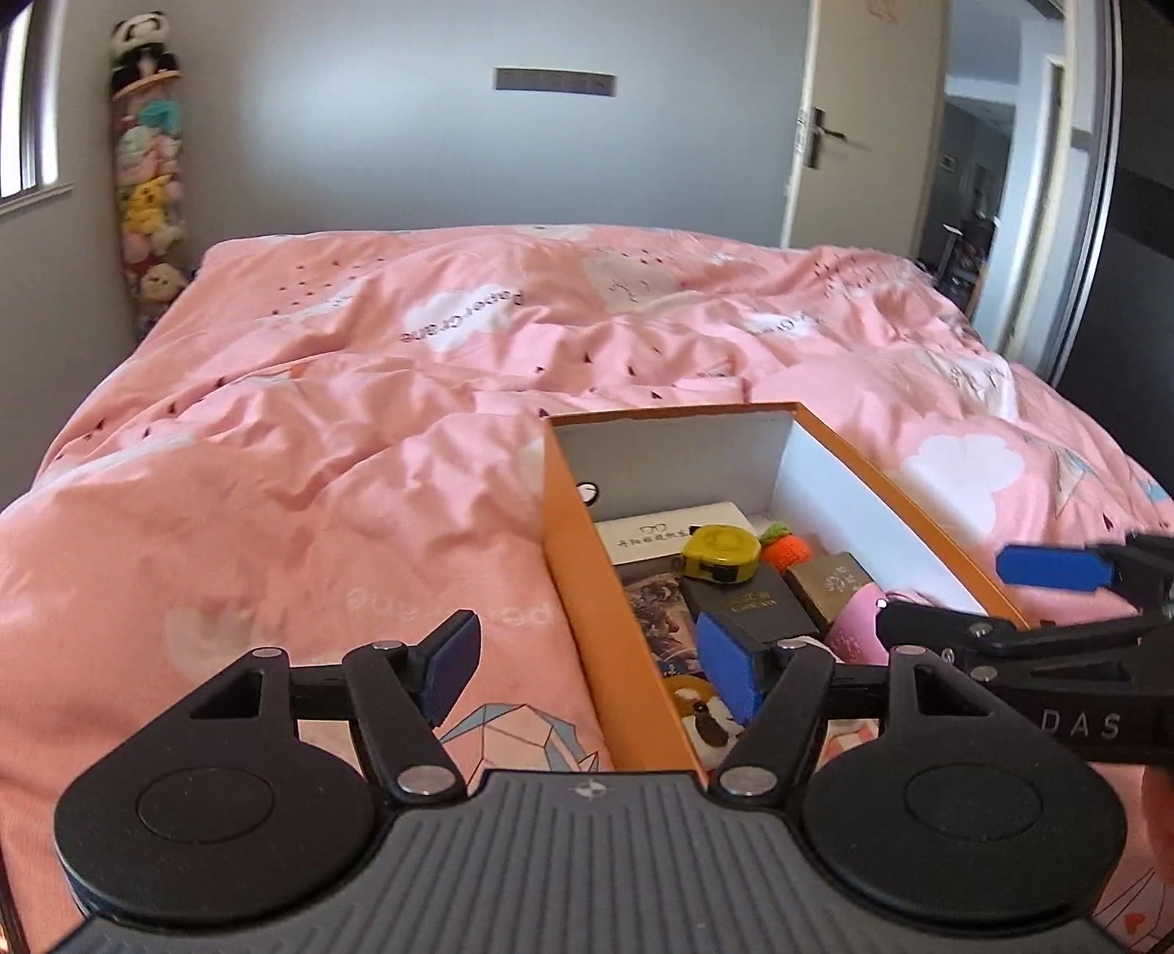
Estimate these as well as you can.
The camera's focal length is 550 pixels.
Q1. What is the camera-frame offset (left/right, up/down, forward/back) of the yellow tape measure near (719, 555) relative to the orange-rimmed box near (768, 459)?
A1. left 6.6 cm, down 7.1 cm, back 9.1 cm

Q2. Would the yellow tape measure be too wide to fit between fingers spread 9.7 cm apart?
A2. no

